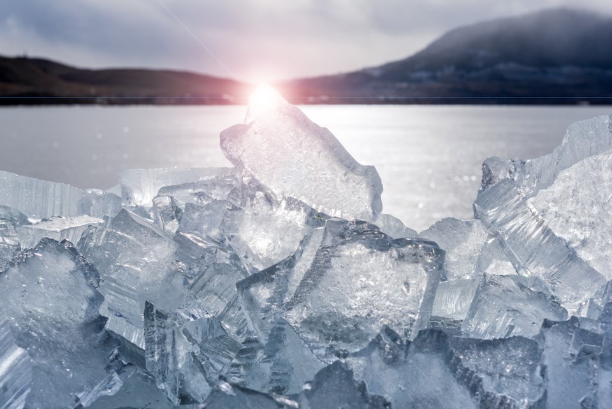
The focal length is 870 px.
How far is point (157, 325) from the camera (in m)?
1.290
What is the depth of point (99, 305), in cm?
132.8
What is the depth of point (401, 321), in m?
1.252
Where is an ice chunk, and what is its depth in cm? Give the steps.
Pixel: (346, 288)
Edge pixels: (245, 303), (438, 272)
Span in the image = sqrt((438 - 245)^2 + (303 - 272)^2) = 195 px
Actual span: about 29.0 cm
Distance = focal length * actual span / span in the image = 870 * 29.0 / 195 = 129.4 cm
